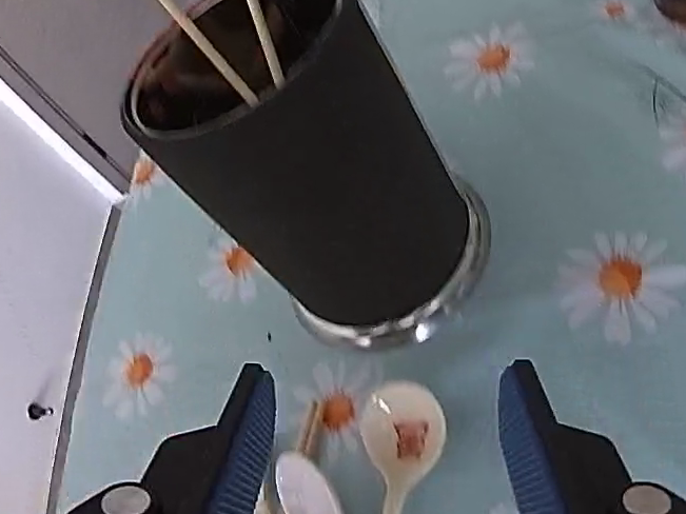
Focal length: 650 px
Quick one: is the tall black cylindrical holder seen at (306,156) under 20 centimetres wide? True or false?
True.
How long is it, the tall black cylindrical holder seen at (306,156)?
19.1 centimetres.
